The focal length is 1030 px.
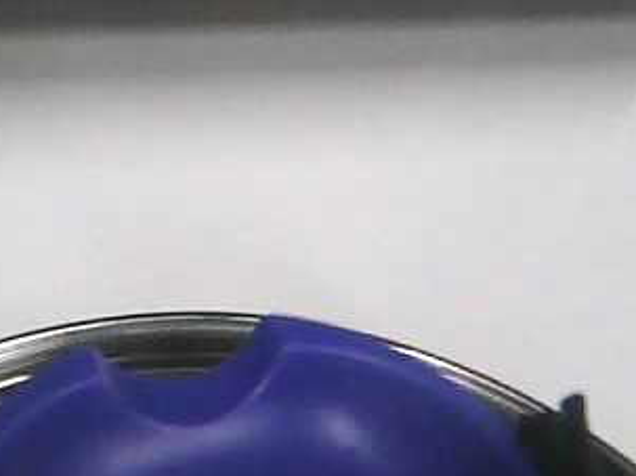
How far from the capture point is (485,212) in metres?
0.473

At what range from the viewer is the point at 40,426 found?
3.93 inches

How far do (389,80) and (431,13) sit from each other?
3.2cm

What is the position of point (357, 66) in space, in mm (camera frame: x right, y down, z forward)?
(16, -71, 423)

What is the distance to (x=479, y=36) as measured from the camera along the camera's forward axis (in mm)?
440

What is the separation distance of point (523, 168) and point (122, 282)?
0.187 meters

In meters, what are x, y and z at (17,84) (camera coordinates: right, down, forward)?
(-0.110, -0.056, 0.372)

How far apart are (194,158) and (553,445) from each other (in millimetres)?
317

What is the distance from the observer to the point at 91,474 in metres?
0.100

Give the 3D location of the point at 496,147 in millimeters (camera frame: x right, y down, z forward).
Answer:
(79, -40, 463)

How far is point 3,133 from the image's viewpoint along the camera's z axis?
376 mm

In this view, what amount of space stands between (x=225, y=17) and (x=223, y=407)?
30.7 centimetres

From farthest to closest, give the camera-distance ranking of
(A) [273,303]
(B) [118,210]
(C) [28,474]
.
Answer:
(A) [273,303], (B) [118,210], (C) [28,474]

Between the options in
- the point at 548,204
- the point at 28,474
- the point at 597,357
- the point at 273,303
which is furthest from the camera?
the point at 597,357

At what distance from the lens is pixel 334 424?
108 millimetres

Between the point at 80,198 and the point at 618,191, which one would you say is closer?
the point at 80,198

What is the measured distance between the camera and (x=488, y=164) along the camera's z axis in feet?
1.522

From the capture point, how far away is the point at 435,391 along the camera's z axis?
0.359ft

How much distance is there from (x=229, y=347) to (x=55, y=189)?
21.9 cm

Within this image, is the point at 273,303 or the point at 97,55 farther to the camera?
the point at 273,303

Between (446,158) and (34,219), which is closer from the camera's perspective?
(34,219)

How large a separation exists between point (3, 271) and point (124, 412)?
1.014 feet

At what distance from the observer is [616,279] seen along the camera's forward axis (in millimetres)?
516
